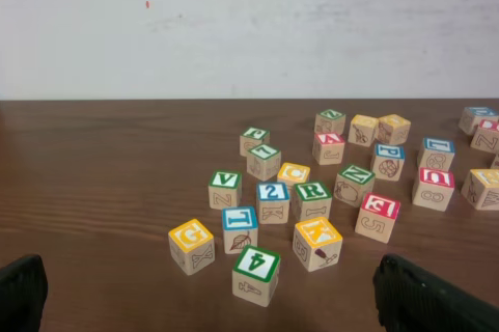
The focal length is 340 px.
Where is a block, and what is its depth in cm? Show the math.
Pixel: (189, 238)
Opposite edges: (180, 226), (204, 266)
Span in the image = √((204 - 180)² + (266 - 226)²) = 47 px
Physical span ≈ 4.0 cm
Depth = focal length · physical span / span in the image = 340 · 4.0 / 47 = 28.9 cm
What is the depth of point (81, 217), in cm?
36.3
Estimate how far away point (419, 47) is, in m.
0.53
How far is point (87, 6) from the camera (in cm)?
56.7
